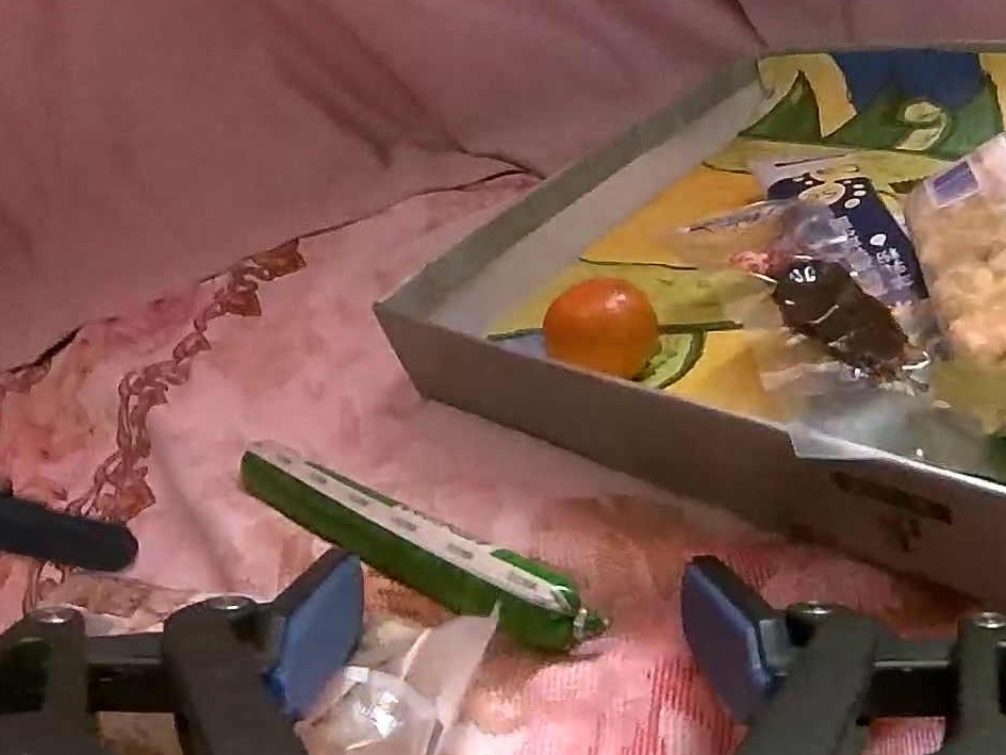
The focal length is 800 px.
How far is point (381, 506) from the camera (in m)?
0.21
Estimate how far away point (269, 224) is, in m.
0.48
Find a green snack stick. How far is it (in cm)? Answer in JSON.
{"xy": [468, 576], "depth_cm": 17.4}
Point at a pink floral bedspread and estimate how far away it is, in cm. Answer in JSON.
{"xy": [137, 422], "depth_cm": 31.6}
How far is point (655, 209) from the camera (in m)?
0.32
